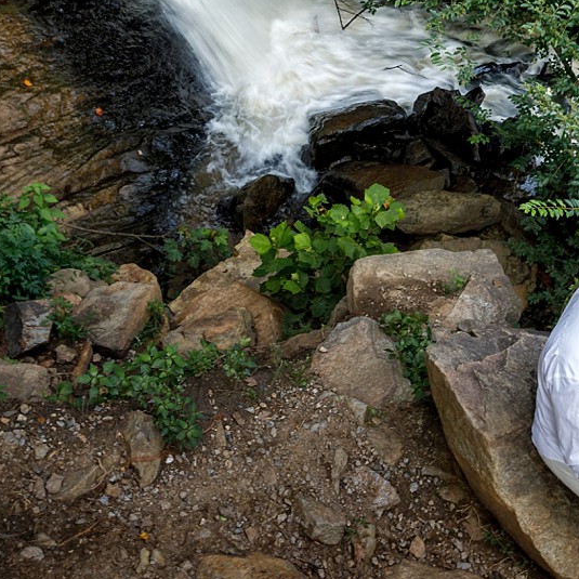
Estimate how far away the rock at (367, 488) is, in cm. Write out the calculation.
Endpoints: (351, 470), (388, 509)
Real size ≈ 23.7 cm
Apparent size = √((388 − 351)² + (509 − 470)²) = 54 px
Focal length ≈ 760 px
Distance = focal length × real size / apparent size = 760 × 23.7 / 54 = 333.6 cm
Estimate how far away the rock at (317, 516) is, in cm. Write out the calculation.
Endpoints: (292, 503), (347, 525)
Real size ≈ 25.2 cm
Apparent size = √((347 − 292)² + (525 − 503)²) = 59 px
Distance = focal length × real size / apparent size = 760 × 25.2 / 59 = 324.6 cm
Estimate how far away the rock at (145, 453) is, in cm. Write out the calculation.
Endpoints: (134, 410), (149, 486)
Real size ≈ 35.6 cm
Apparent size = √((149 − 134)² + (486 − 410)²) = 77 px
Distance = focal length × real size / apparent size = 760 × 35.6 / 77 = 351.4 cm
